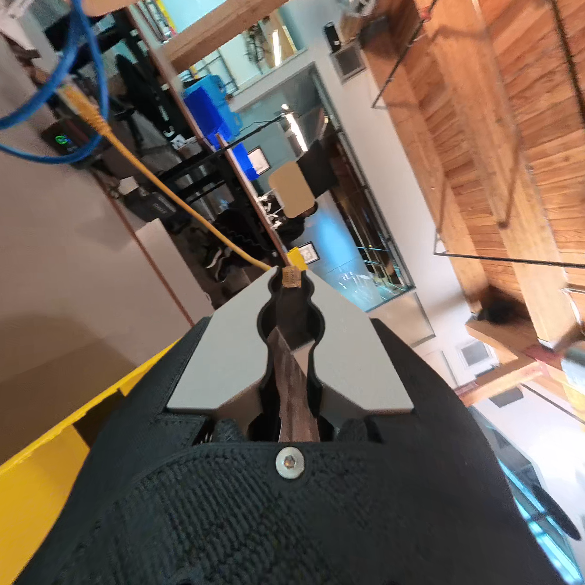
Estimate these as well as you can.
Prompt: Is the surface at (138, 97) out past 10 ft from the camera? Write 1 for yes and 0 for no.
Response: 0

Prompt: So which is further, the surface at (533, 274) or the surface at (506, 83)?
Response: the surface at (533, 274)

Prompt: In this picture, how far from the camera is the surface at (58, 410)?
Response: 0.9 ft

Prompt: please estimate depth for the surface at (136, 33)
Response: 5.5 ft

